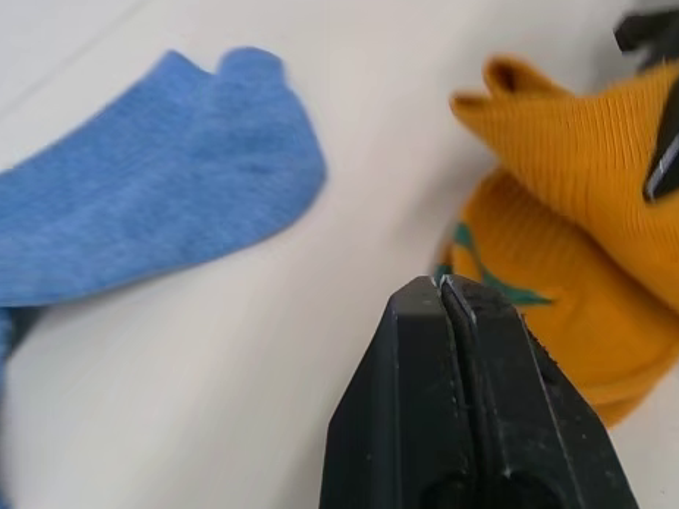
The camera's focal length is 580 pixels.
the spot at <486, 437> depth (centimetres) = 5.9
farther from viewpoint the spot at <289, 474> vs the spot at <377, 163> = spot at <377, 163>
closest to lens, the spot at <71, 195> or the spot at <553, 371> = spot at <553, 371>
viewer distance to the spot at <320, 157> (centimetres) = 21.6
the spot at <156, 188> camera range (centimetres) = 20.5
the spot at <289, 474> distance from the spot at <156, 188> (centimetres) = 10.7
